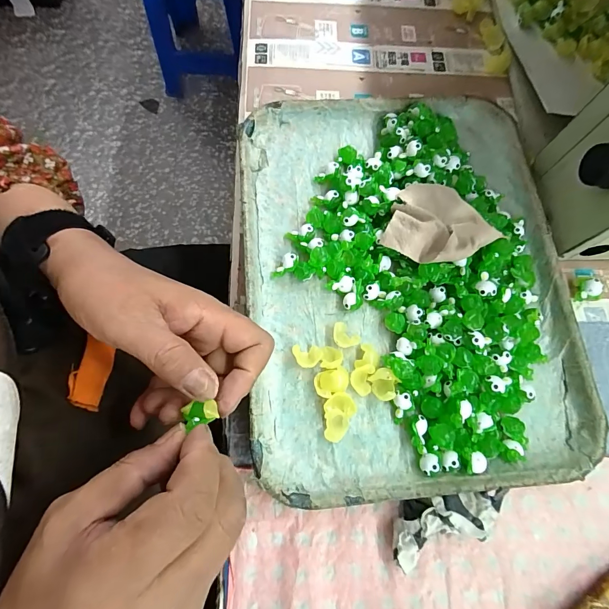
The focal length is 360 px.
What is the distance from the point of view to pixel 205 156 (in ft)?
4.069

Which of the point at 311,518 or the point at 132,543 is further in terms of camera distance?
the point at 311,518

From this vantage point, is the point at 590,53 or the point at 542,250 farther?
the point at 590,53

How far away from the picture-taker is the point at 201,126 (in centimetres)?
127.7

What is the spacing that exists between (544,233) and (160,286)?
1.027 feet

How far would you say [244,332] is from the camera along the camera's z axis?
0.738ft

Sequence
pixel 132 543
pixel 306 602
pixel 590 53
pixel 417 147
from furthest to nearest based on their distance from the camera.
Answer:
pixel 590 53 > pixel 417 147 > pixel 306 602 > pixel 132 543

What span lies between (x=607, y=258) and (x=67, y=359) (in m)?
0.464

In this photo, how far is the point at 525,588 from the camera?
25.0 centimetres

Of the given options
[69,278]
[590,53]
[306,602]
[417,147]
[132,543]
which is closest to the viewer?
[132,543]

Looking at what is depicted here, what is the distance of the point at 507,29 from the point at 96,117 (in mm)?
1364

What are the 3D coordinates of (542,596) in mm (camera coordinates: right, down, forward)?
(167, 204, 251)

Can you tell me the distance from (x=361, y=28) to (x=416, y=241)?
287 mm

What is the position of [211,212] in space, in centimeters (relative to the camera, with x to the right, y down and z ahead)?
(-30.0, -29.8, 115.8)

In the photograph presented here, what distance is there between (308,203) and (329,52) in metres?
0.193

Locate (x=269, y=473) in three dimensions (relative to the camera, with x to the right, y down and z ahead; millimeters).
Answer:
(-24, 116, 246)

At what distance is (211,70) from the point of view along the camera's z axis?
121.0 cm

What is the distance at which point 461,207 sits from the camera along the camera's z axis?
11.27 inches

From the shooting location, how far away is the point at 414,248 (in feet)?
0.938

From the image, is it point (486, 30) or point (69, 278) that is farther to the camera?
point (486, 30)

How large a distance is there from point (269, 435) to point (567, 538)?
23.0cm

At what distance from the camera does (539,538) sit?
10.27 inches

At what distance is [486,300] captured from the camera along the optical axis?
280 mm
